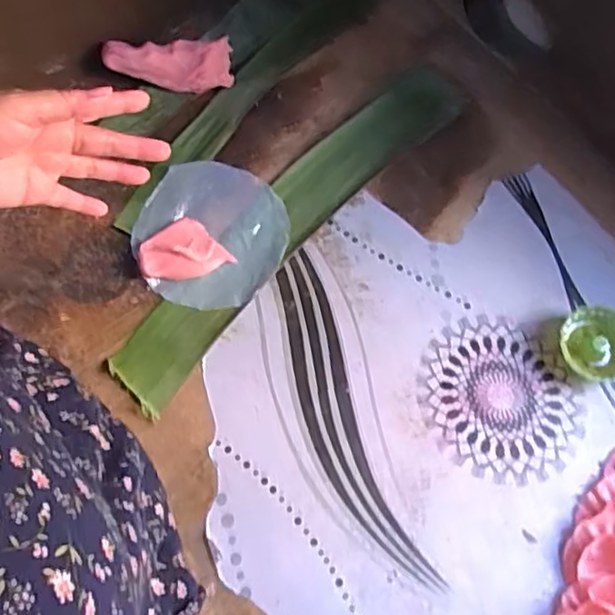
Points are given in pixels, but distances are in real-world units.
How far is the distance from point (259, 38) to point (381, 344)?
0.35 meters

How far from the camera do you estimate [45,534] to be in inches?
9.75

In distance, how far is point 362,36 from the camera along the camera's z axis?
63.3 cm

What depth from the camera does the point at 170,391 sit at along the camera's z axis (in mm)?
521

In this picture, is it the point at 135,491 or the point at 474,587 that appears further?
the point at 474,587

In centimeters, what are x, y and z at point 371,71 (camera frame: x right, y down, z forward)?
(6.4, -24.5, 62.0)

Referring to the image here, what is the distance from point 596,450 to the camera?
0.52 meters

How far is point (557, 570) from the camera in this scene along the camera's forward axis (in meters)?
0.49

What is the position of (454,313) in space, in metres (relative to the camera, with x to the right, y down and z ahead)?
(0.125, 0.000, 0.551)

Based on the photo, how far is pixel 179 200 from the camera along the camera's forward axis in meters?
0.57

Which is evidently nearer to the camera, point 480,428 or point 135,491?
point 135,491

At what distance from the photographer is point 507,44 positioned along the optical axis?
67.6 centimetres

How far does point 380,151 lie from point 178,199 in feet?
0.65

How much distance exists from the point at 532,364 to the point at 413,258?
132 mm

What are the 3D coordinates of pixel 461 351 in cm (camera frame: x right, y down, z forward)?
(12.7, 3.1, 54.1)

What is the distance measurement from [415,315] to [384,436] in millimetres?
105

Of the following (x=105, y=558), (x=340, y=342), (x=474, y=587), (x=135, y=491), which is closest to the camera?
(x=105, y=558)

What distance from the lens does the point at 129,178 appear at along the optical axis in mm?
438

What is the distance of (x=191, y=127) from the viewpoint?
60.4 centimetres

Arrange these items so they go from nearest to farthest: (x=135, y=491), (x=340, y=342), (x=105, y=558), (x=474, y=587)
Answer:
1. (x=105, y=558)
2. (x=135, y=491)
3. (x=474, y=587)
4. (x=340, y=342)

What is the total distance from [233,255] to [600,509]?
13.75 inches

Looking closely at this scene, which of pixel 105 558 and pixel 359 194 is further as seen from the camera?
pixel 359 194

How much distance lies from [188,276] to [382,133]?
0.23 meters
